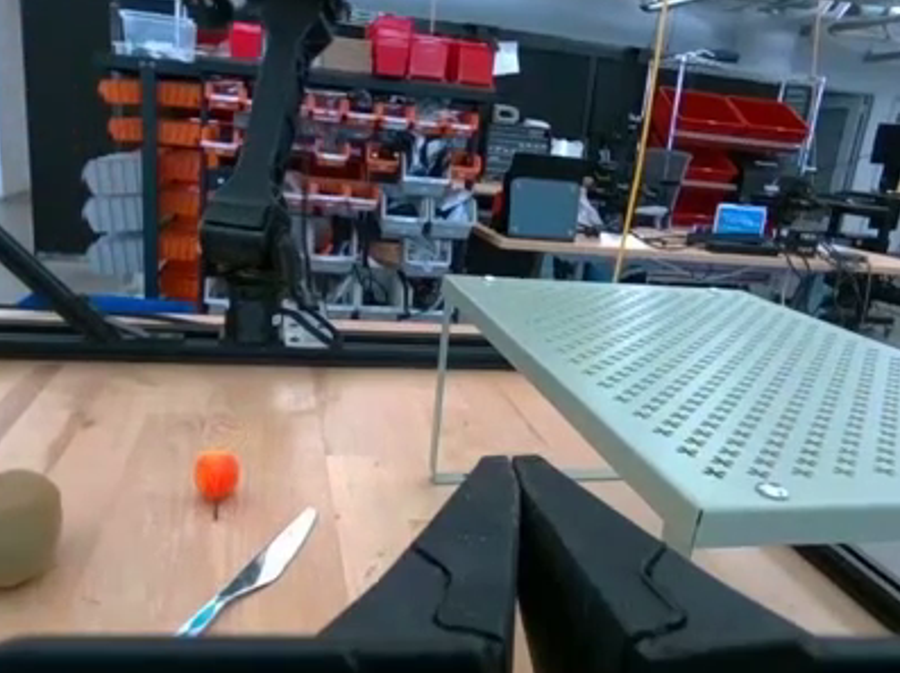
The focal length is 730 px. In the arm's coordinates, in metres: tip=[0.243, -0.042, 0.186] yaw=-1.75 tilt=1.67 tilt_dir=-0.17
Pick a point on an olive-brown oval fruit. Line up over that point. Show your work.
Olive-brown oval fruit: at (7, 526)
Where the gripper would land: below the picture
Offset right in the picture ~ -0.213 m
Offset up in the picture ~ 0.229 m
Picture right, in the arm's axes = (cos(yaw), sin(yaw)) = (cos(-1.75), sin(-1.75)) = (-0.178, -0.984)
Picture up, in the arm's axes = (-sin(yaw), cos(yaw)) = (0.984, -0.178)
Move = offset right * picture right + offset up * picture up = -0.213 * (-0.178, -0.984) + 0.229 * (0.984, -0.178) = (0.263, 0.169) m
New position = tip + move = (0.243, -0.042) + (0.263, 0.169) = (0.506, 0.127) m
Length of the move = sqrt(0.263**2 + 0.169**2) = 0.313 m
Lined up already (within 0.02 m)? 0.313 >= 0.02, so no
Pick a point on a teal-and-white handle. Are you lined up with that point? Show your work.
Teal-and-white handle: at (214, 606)
Where the gripper would land: below the picture
Offset right in the picture ~ -0.108 m
Offset up in the picture ~ 0.225 m
Picture right, in the arm's axes = (cos(yaw), sin(yaw)) = (cos(-1.75), sin(-1.75)) = (-0.178, -0.984)
Picture up, in the arm's axes = (-sin(yaw), cos(yaw)) = (0.984, -0.178)
Move = offset right * picture right + offset up * picture up = -0.108 * (-0.178, -0.984) + 0.225 * (0.984, -0.178) = (0.241, 0.066) m
New position = tip + move = (0.243, -0.042) + (0.241, 0.066) = (0.484, 0.024) m
Length of the move = sqrt(0.241**2 + 0.066**2) = 0.250 m
Lined up (within 0.02 m)? 0.250 >= 0.02, so no
